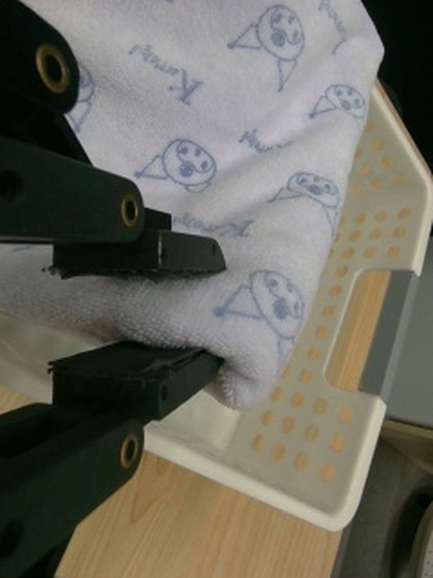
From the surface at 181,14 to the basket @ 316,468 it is 202mm.
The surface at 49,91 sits 54mm from the camera.
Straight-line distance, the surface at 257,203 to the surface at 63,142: 75mm.
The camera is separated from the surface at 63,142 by 62mm.
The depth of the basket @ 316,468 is 198mm.
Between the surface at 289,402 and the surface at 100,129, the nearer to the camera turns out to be the surface at 100,129.
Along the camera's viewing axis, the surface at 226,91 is 135mm out.
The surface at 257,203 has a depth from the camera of 127mm.
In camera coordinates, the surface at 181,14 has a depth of 123mm.
